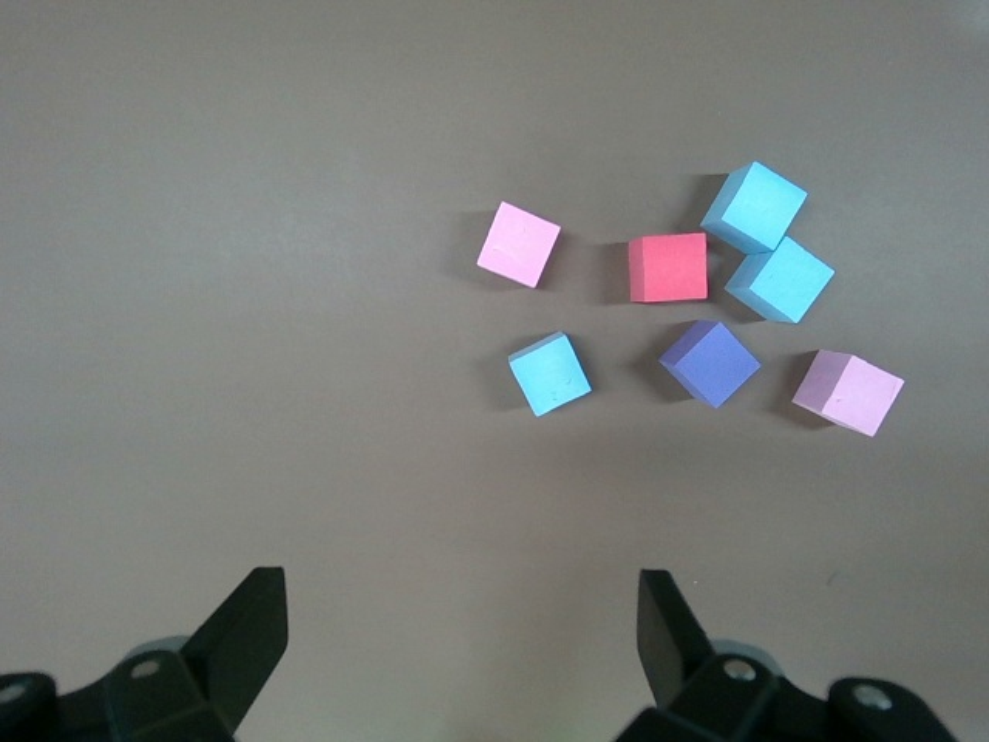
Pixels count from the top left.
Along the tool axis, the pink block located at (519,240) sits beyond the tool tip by 41.1 cm.
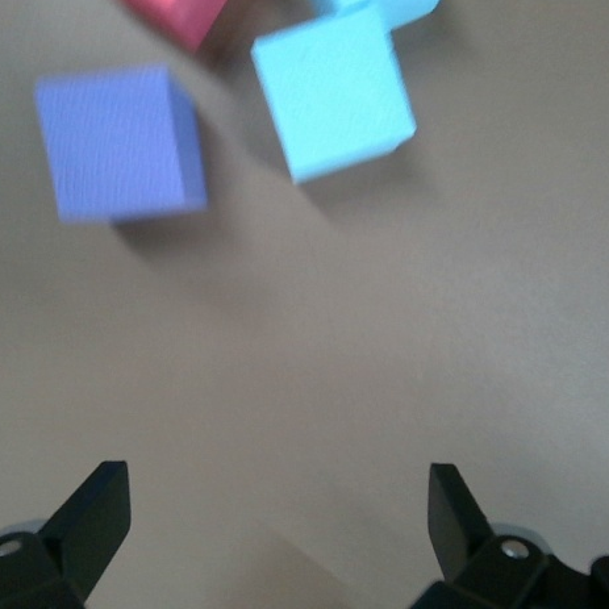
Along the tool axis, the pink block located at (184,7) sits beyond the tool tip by 9.3 cm.
